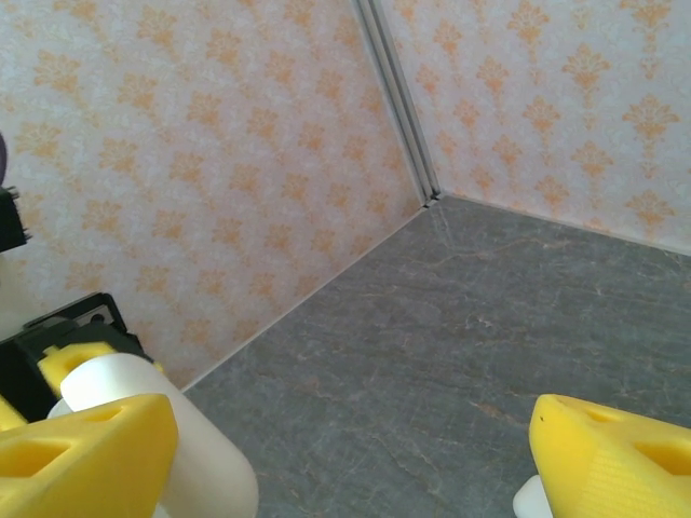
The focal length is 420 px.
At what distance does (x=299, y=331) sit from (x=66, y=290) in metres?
0.351

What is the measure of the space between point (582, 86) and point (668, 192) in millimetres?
166

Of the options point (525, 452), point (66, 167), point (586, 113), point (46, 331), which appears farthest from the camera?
point (66, 167)

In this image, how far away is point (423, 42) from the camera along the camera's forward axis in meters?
0.693

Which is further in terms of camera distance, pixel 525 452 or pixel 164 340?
pixel 164 340

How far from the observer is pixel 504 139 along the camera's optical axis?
2.209ft

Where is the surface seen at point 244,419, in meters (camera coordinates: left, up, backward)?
(0.144, -0.225, -0.576)

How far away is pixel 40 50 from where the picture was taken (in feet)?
1.731

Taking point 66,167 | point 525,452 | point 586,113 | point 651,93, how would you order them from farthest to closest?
point 66,167, point 586,113, point 651,93, point 525,452

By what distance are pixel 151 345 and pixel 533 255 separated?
62.7 centimetres

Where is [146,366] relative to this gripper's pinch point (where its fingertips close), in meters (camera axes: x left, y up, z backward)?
(0.054, 0.006, -0.018)

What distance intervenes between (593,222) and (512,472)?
40.2cm

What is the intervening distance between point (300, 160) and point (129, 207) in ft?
0.954

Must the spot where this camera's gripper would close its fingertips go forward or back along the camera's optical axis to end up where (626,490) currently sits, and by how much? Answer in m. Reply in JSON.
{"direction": "back", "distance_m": 0.030}

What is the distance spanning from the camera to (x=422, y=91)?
765 millimetres

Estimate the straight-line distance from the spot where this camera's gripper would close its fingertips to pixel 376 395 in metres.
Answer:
0.451

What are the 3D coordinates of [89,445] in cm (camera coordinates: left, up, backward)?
(4.2, -3.1, -6.8)

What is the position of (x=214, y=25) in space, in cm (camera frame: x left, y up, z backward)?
(20.1, 34.1, -62.0)

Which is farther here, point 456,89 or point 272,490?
point 456,89

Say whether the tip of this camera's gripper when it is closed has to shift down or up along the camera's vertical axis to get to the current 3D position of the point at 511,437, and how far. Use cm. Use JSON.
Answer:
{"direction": "down", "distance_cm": 14.6}

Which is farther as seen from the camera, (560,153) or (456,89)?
(456,89)

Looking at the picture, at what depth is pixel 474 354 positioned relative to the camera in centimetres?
51.3

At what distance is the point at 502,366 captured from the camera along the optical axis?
484 millimetres

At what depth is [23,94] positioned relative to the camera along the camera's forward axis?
0.531m

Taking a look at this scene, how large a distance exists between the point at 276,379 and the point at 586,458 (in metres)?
0.579

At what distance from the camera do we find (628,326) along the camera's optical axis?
462 millimetres

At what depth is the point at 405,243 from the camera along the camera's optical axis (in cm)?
76.6
